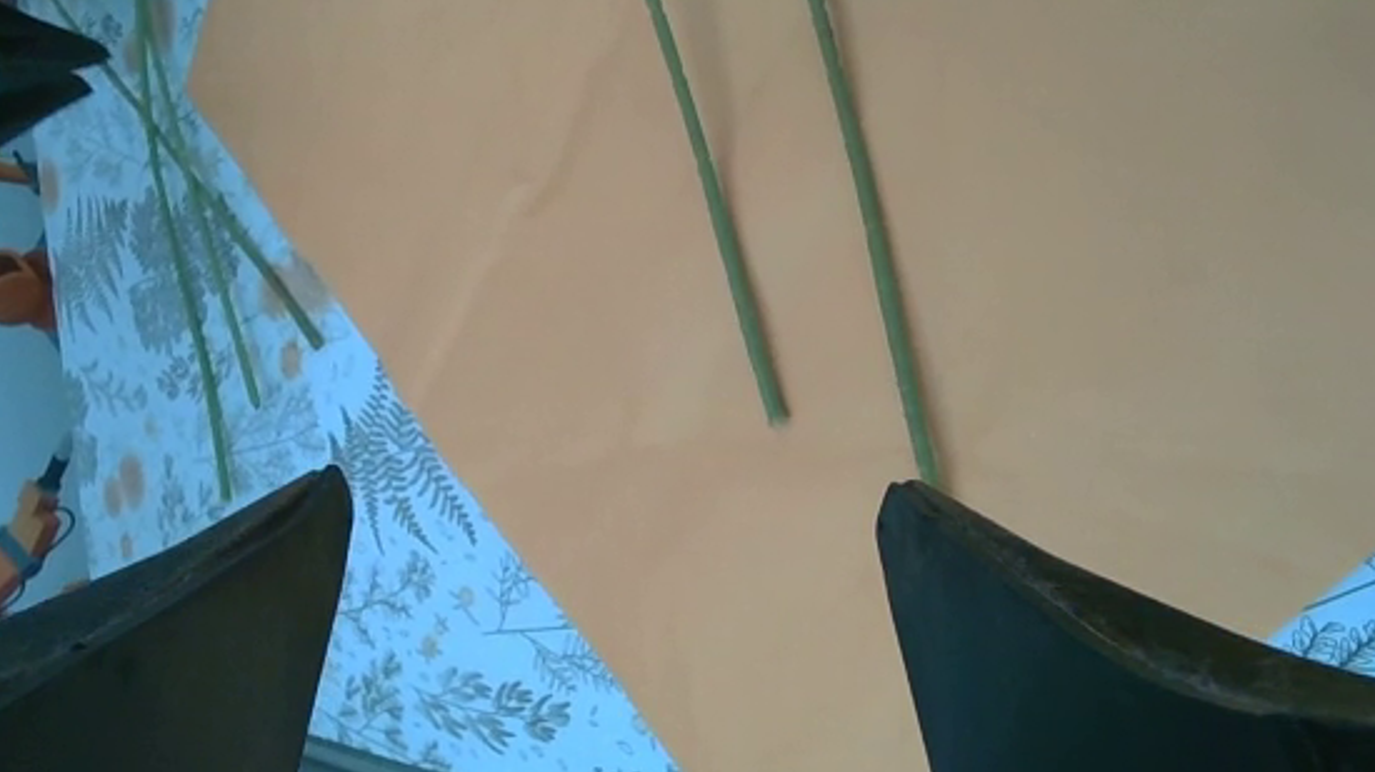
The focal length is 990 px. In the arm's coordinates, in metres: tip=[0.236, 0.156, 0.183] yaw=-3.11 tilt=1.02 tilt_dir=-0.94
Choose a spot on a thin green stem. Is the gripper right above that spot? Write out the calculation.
Thin green stem: pixel (886, 288)
Where the gripper would land: (1029, 404)
Gap right in the picture: about -0.042 m
Gap up in the picture: about 0.032 m
Picture right, in the arm's axes = (cos(yaw), sin(yaw)) = (cos(-3.11), sin(-3.11)) = (-1.000, -0.032)
Picture up, in the arm's axes = (-sin(yaw), cos(yaw)) = (0.032, -1.000)
Move = gap right * picture right + gap up * picture up = -0.042 * (-1.000, -0.032) + 0.032 * (0.032, -1.000) = (0.043, -0.031) m
New position = tip + move = (0.236, 0.156) + (0.043, -0.031) = (0.279, 0.125) m
Distance to move = sqrt(0.043^2 + (-0.031)^2) = 0.053 m
Lined up (within 0.02 m)? 0.053 >= 0.02, so no
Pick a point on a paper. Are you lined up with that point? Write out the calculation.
Paper: pixel (1126, 16)
Where the gripper would land: (1029, 404)
Gap right in the picture: about 0.022 m
Gap up in the picture: about 0.102 m
Picture right, in the arm's axes = (cos(yaw), sin(yaw)) = (cos(-3.11), sin(-3.11)) = (-1.000, -0.032)
Picture up, in the arm's axes = (-sin(yaw), cos(yaw)) = (0.032, -1.000)
Move = gap right * picture right + gap up * picture up = 0.022 * (-1.000, -0.032) + 0.102 * (0.032, -1.000) = (-0.019, -0.103) m
New position = tip + move = (0.236, 0.156) + (-0.019, -0.103) = (0.217, 0.053) m
Distance to move = sqrt((-0.019)^2 + (-0.103)^2) = 0.105 m
Lined up (within 0.02 m)? 0.105 >= 0.02, so no
